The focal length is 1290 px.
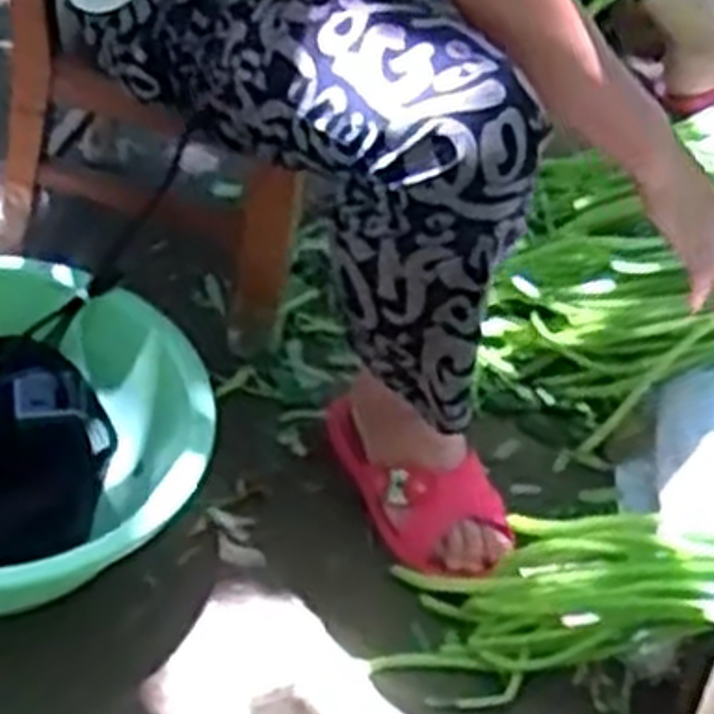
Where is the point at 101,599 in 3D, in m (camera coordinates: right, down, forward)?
(-0.196, 0.185, 1.003)

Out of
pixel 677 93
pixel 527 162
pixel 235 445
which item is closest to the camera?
pixel 527 162

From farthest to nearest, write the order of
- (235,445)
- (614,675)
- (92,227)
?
1. (92,227)
2. (235,445)
3. (614,675)

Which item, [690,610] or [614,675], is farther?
[614,675]

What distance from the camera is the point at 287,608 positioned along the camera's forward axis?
103.1 centimetres

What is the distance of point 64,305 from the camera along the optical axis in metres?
1.094

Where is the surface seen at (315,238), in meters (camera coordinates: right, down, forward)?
(-0.044, -0.124, 1.348)

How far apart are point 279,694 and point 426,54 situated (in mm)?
475

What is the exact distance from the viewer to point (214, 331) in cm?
129.4

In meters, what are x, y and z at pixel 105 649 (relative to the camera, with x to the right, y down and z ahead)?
(-0.186, 0.215, 0.970)

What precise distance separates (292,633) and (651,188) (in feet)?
1.430

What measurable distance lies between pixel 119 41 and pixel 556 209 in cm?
61.3

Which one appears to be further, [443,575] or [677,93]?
[677,93]

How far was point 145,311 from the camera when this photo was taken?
109.4 cm

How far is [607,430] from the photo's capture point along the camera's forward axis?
1176mm

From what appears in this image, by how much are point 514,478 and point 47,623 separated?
445 mm

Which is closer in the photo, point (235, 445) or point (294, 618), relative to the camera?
point (294, 618)

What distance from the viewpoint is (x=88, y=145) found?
1.411m

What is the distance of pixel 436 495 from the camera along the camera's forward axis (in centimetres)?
107.7

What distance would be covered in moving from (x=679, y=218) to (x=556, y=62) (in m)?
0.166

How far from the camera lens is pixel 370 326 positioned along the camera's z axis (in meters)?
0.946

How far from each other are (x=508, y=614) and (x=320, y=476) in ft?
0.719

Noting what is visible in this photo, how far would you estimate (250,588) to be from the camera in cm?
104.1
